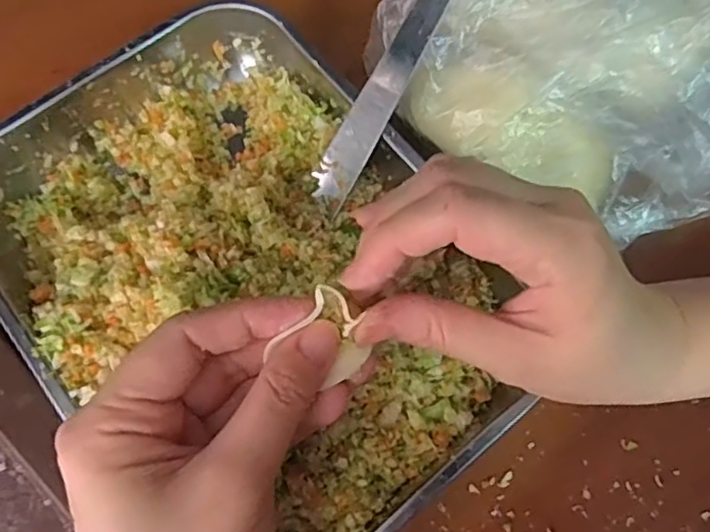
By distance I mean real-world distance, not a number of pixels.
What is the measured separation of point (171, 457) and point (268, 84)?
20.3 centimetres

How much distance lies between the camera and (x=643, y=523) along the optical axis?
26.9 centimetres

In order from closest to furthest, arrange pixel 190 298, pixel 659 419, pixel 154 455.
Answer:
pixel 154 455 → pixel 190 298 → pixel 659 419

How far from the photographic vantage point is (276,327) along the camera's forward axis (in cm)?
21.7

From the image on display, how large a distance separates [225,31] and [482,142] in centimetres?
15.1

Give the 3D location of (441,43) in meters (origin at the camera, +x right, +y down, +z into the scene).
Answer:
(0.042, -0.107, 0.296)

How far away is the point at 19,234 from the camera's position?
32.1cm

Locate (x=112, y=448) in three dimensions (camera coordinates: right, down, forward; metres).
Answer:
(-0.072, 0.055, 0.195)

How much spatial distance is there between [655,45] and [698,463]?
0.622 ft

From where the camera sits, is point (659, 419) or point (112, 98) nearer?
point (659, 419)

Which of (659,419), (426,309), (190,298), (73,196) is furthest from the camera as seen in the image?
(73,196)

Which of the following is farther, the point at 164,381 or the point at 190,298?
the point at 190,298

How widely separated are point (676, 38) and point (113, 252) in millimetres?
267

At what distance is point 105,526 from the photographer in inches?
7.49

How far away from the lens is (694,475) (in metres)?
0.274

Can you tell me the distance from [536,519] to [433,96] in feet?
0.667

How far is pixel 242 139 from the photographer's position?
340 millimetres

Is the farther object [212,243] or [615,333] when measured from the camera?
[212,243]

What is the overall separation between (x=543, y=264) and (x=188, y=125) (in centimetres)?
21.2

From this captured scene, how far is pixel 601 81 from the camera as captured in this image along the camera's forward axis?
0.283m

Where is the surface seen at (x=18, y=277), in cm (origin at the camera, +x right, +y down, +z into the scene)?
(-15.4, 0.5, 29.9)

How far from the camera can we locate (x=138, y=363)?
0.666ft

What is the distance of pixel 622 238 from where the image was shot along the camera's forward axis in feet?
0.961
